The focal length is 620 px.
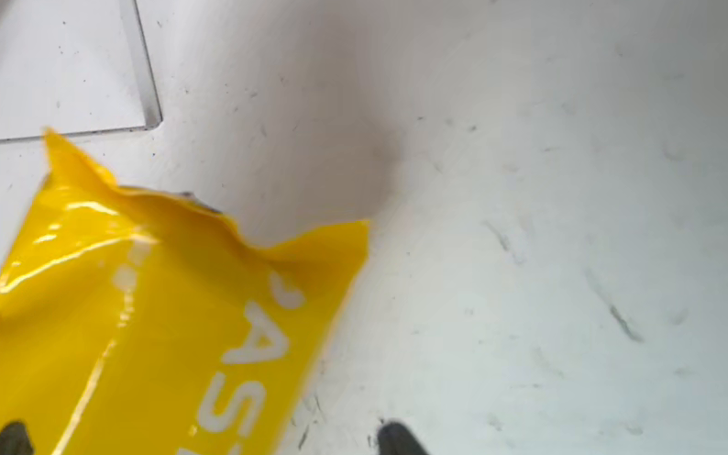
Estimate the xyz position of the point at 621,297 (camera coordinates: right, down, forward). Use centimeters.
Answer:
(5.5, 1.3, 16.6)

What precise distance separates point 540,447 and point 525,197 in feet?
0.195

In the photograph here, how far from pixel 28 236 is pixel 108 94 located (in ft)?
0.565

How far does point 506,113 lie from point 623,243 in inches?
1.48

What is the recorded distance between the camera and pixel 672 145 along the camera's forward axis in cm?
15.2

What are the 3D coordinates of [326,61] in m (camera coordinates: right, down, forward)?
(-0.013, -0.052, 0.204)

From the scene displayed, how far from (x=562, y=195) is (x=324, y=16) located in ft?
0.288

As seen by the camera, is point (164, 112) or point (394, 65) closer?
point (394, 65)

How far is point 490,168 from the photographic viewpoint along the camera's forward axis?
0.178m

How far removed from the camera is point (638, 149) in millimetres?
156

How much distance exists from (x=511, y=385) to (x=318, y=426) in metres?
0.078

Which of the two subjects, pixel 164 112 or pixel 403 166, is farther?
pixel 164 112

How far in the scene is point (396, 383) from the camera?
21.1cm

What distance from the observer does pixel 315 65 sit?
0.207 m

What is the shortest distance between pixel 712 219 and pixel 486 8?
6.5cm

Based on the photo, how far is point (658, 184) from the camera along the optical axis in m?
0.156

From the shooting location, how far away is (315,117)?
21.1 centimetres

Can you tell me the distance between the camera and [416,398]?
20.8 centimetres

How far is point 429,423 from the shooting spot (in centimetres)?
20.7

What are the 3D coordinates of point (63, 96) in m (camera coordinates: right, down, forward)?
(-0.174, -0.069, 0.327)
